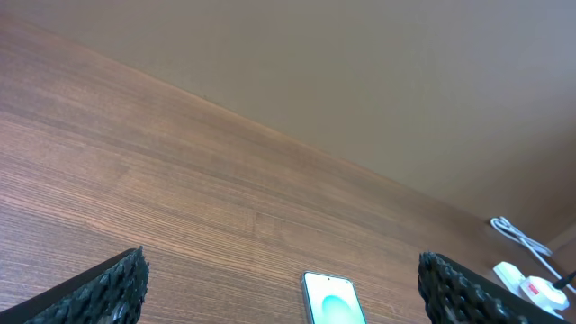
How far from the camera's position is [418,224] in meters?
0.595

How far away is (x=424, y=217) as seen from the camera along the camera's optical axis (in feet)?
2.101

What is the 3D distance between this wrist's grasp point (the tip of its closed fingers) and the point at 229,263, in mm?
226

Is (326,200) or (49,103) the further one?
(326,200)

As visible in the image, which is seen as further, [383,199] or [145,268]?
[383,199]

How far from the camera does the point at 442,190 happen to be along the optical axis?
0.764m

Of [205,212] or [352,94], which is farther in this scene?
[352,94]

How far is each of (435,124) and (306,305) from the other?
0.526 meters

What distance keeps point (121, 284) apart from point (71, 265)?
0.196 metres

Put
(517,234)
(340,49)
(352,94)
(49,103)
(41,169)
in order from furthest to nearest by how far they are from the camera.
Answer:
(517,234), (352,94), (340,49), (49,103), (41,169)

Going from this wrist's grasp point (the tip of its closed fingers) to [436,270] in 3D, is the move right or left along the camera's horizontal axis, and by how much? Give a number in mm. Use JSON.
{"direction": "right", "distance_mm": 46}

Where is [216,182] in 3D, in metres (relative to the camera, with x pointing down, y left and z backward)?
(0.026, 0.098, -0.396)

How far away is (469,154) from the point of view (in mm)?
707

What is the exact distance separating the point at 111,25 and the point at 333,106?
1.440ft

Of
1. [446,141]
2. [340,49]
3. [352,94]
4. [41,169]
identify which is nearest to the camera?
[41,169]

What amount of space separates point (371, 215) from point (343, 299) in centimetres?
23.0

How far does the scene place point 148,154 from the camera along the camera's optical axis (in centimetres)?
37.6

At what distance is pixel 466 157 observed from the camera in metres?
0.712

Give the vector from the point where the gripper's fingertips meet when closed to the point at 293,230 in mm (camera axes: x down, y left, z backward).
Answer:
(57, -8, -296)

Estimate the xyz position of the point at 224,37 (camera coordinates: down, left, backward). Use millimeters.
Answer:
(-230, 117, -530)

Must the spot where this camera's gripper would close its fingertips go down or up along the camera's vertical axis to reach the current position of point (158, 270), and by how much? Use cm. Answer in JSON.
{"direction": "down", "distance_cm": 6.2}

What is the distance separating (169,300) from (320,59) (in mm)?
477

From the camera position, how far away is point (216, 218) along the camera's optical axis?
34.2 centimetres

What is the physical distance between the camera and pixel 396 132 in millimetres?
660

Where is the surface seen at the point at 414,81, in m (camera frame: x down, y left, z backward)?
(-0.168, -0.259, -0.599)

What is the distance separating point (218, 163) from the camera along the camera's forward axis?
0.433 meters

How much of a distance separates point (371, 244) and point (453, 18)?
1.446ft
